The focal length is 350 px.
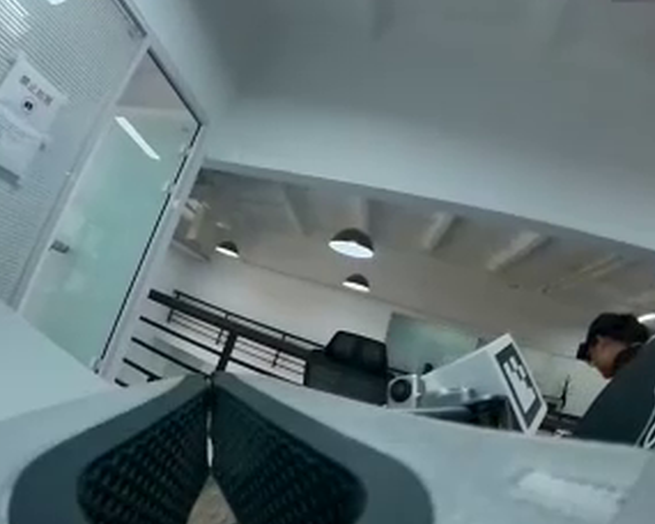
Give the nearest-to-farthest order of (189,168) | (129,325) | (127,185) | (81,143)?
(81,143), (127,185), (129,325), (189,168)

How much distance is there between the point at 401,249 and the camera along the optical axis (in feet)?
22.277

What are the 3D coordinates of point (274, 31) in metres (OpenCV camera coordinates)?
(-0.390, -2.183, 2.840)

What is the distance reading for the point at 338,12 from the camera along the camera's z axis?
2.550m

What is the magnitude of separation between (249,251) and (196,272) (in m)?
1.070

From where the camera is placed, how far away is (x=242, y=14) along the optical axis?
8.107 ft

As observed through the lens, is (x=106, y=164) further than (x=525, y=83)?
No

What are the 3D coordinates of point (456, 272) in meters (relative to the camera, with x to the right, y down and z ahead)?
(2.404, 0.222, 6.720)

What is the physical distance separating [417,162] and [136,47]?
1.979 metres

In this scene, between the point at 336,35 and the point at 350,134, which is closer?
the point at 350,134

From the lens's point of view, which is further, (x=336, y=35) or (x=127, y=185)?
(x=336, y=35)

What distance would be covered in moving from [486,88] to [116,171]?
2749mm

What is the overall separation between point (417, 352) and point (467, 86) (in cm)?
511.4

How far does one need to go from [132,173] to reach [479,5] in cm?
292.1

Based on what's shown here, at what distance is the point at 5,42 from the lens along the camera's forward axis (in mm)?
808

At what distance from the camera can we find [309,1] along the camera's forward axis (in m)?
2.472

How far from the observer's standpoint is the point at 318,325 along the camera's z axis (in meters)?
6.279

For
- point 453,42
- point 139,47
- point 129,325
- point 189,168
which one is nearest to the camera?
point 139,47

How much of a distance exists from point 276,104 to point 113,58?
1.436 meters

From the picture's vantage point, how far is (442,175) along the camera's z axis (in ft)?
7.757

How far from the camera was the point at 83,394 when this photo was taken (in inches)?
27.59

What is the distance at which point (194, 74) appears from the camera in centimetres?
211.2

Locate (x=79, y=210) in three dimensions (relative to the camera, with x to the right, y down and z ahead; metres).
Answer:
(-1.327, -0.251, 1.539)
